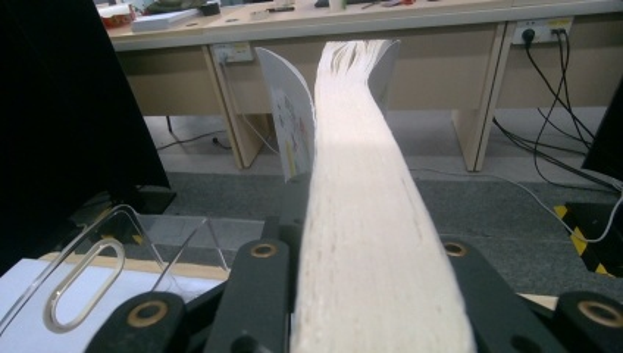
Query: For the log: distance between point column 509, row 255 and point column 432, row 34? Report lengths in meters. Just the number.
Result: 0.86
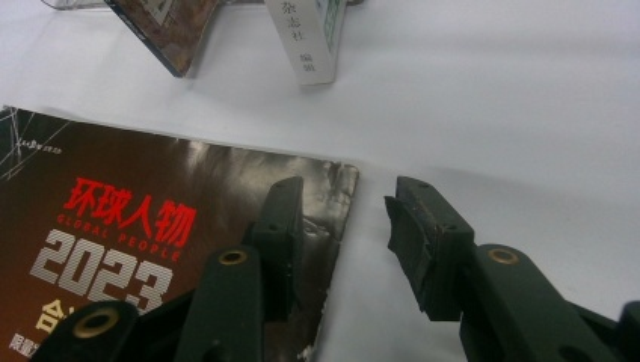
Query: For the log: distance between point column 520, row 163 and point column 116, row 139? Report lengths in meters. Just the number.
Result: 0.19
